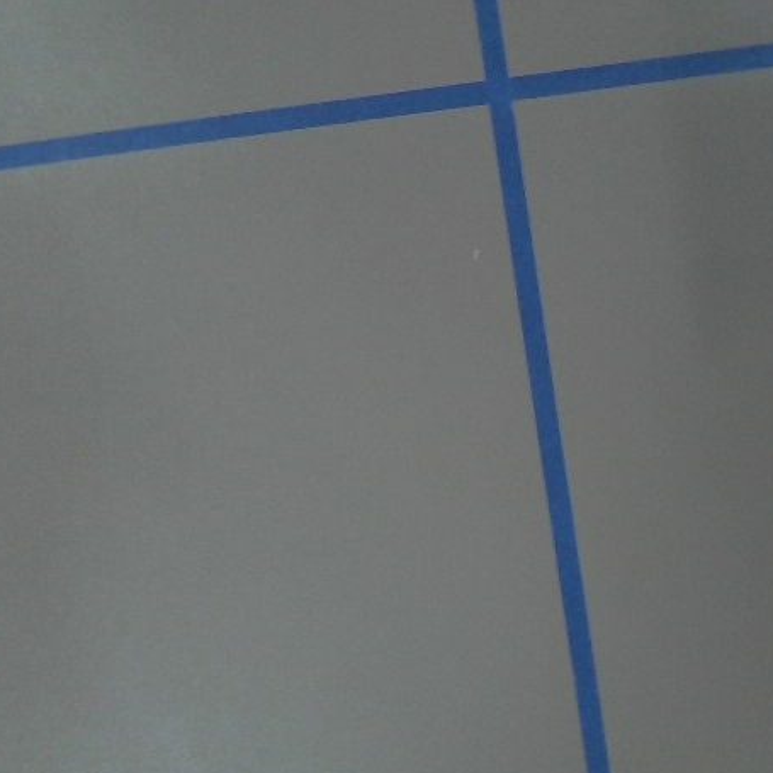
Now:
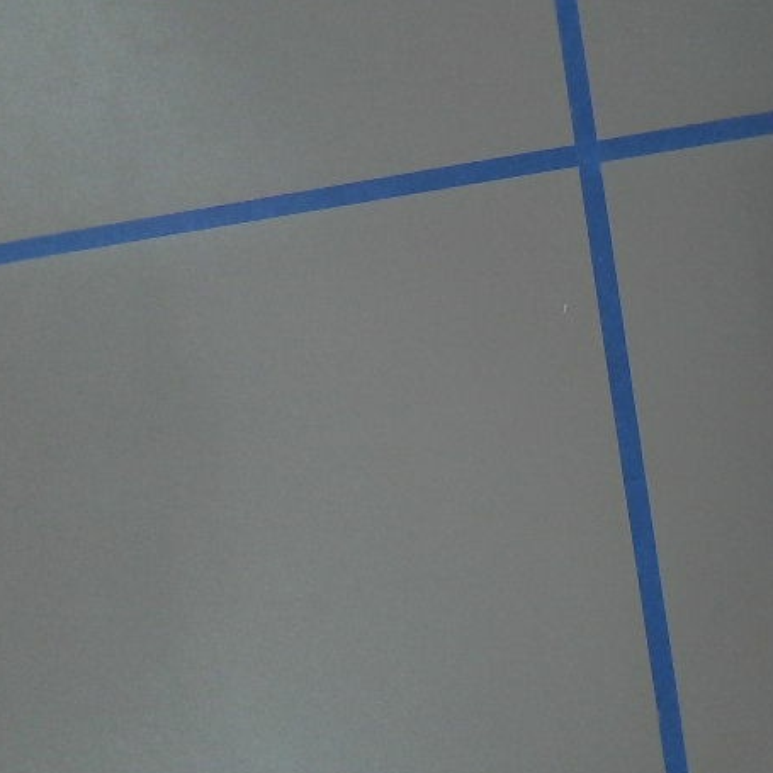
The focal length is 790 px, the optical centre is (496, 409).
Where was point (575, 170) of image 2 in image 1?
[485, 108]
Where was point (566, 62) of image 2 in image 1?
out of view
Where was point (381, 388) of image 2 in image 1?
[276, 336]
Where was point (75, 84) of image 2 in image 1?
out of view
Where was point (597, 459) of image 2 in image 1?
[506, 413]
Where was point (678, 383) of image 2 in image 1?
[590, 334]
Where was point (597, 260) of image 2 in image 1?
[507, 204]
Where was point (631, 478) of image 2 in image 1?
[541, 433]
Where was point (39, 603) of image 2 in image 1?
out of view
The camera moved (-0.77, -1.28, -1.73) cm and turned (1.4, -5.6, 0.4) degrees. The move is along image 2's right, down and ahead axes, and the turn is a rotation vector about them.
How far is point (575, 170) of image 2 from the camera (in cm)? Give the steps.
Same point in image 1: (485, 108)
Lens distortion: small
With the camera's turn undone = (485, 108) rotated by (-1.4, 5.6, -0.4) degrees = (560, 129)
Disparity in y = 129 - 170 = -41 px
Pixels from centre = 129 - 409 = -280 px
Depth = (focal length × move down - pixels from centre × move ahead) / disparity = (790 × (-1.28) - (-280) × (-1.73)) / (-41) = (-1011.2 - 484.4) / (-41) = -1495.6 / (-41) = 36.5 cm
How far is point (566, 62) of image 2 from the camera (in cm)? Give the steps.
Same point in image 1: out of view, so can't triangulate
Depth by eye ≈ 35.6 cm
